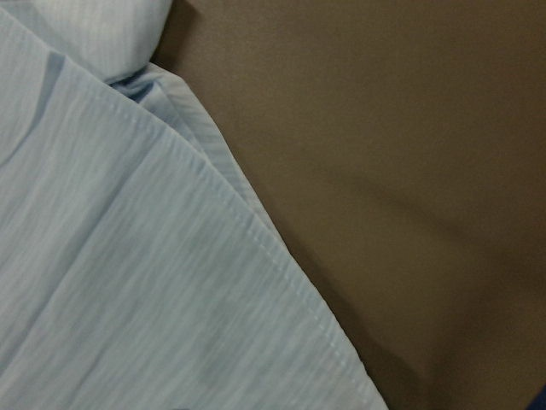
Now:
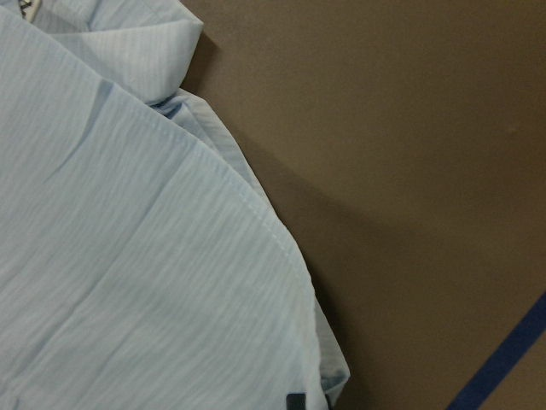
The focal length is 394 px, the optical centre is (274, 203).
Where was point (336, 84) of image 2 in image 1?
[340, 58]
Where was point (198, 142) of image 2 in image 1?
[167, 128]
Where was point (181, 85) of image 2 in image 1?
[152, 59]
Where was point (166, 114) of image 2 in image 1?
[133, 94]
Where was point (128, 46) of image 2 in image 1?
[87, 11]
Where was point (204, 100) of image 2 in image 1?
[181, 79]
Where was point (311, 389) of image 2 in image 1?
out of view
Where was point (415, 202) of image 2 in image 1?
[437, 204]
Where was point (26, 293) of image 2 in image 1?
out of view
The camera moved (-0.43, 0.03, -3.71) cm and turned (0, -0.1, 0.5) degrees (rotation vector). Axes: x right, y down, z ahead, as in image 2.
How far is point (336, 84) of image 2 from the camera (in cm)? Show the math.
Same point in image 1: (340, 58)
Lens distortion: small
Without the rotation = (340, 58) rotated by (0, 0.1, -0.5) degrees = (339, 57)
Parallax in y = 57 - 84 = -27 px
Pixels from centre = 57 - 203 = -146 px
Depth = (focal length · move down - pixels from centre · move ahead) / parallax = (394 · 0.03 - (-146) · (-3.71)) / (-27) = (11.82 - 541.66) / (-27) = -529.84 / (-27) = 19.6 cm
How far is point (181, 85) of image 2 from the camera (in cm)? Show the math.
Same point in image 1: (152, 59)
Lens distortion: small
Without the rotation = (152, 59) rotated by (0, 0.1, -0.5) degrees = (152, 60)
Parallax in x = 152 - 181 = -29 px
Pixels from centre = 152 - 274 = -122 px
Depth = (focal length · move right - pixels from centre · move ahead) / parallax = (394 · (-0.43) - (-122) · (-3.71)) / (-29) = (-169.42 - 452.62) / (-29) = -622.04 / (-29) = 21.4 cm
